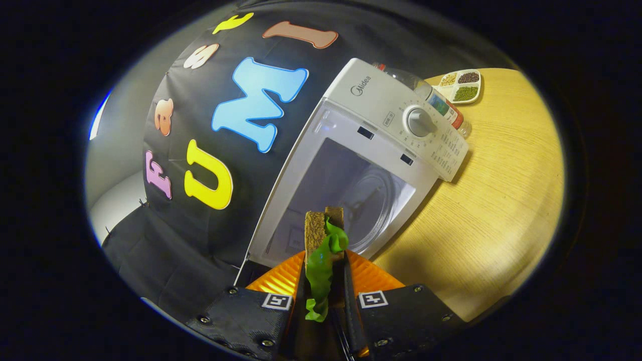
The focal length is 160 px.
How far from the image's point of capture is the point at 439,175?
0.674 ft

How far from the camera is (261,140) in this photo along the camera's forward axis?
0.52 m

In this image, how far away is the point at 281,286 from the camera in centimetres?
7.6

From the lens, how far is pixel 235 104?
0.46 m

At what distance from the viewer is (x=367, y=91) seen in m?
0.14

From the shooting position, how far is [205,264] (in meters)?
0.70

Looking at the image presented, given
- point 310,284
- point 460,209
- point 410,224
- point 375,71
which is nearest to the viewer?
point 310,284

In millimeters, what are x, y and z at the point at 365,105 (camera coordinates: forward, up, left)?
(147, 96, -41)

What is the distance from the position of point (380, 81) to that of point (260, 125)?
47.4 cm

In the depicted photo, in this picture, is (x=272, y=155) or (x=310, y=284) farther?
(x=272, y=155)

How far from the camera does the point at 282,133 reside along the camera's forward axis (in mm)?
511

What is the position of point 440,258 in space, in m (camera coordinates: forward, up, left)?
(0.168, -0.115, -0.162)

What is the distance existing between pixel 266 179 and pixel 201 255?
0.79 meters

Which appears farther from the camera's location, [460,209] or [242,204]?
[242,204]

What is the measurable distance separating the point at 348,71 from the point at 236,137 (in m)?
0.53

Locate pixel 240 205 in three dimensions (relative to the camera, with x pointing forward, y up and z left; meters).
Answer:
(0.655, -0.092, 0.376)

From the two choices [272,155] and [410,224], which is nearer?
[410,224]

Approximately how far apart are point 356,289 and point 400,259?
0.700 ft

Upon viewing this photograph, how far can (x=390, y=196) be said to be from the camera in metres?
0.25

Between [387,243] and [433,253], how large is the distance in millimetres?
113

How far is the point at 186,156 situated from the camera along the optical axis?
55.6cm

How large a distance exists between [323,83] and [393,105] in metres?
0.40

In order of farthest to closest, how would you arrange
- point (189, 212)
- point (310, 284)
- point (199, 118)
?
point (189, 212)
point (199, 118)
point (310, 284)
